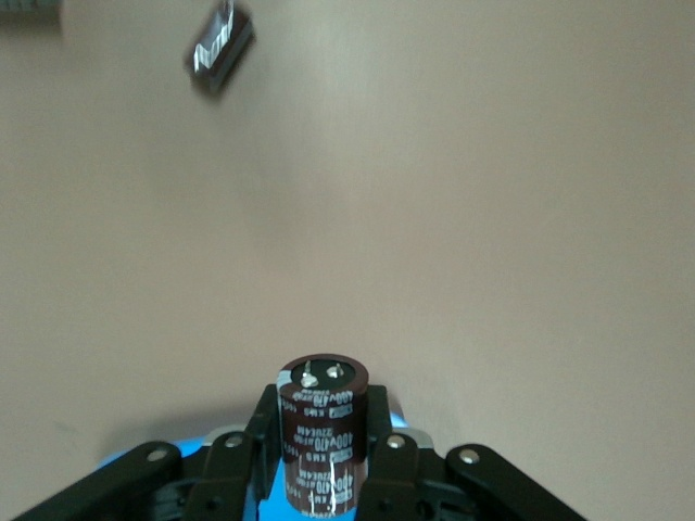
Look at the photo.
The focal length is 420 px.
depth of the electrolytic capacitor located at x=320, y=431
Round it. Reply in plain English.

Roughly 13 centimetres.

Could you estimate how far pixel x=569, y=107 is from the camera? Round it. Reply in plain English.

Close to 34 centimetres.

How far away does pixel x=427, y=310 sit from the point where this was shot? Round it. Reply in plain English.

Approximately 35 centimetres.

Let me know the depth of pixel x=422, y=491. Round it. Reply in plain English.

11 centimetres, roughly.

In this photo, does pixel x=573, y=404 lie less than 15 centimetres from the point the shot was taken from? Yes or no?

No.

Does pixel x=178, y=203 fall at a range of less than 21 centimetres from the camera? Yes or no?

No.

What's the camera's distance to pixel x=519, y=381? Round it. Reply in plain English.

I'd say 35 centimetres.

